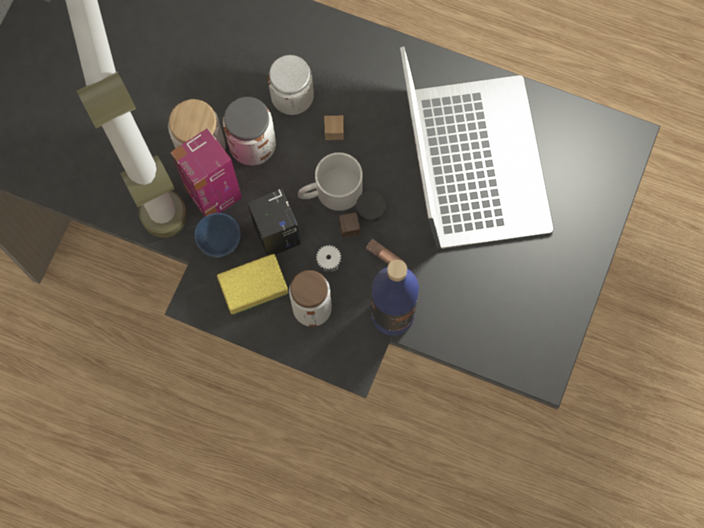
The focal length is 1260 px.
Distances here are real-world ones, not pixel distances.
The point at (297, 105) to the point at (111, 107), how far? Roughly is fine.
Somewhere around 47 cm.

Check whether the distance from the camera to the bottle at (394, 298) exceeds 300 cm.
no

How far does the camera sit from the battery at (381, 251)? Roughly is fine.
225 cm, roughly.

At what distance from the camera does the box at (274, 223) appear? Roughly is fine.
Its depth is about 216 cm.

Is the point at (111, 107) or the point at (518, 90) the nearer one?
Pretty sure it's the point at (111, 107).

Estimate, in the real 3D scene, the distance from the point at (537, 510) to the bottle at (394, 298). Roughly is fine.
It's about 115 cm.

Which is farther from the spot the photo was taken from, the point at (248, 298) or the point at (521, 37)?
The point at (521, 37), it's more distant.

